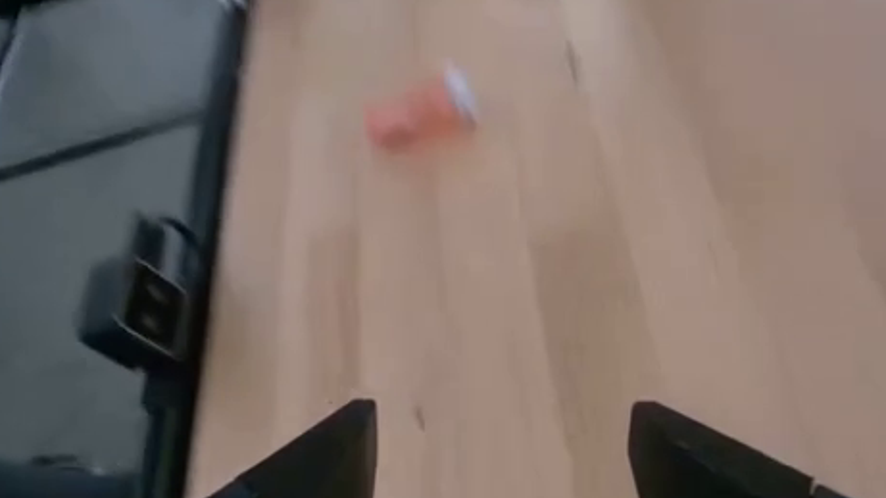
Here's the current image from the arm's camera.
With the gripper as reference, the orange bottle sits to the left.
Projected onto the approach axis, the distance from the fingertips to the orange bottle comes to 0.30 meters.
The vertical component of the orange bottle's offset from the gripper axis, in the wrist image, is 0.04 meters up.
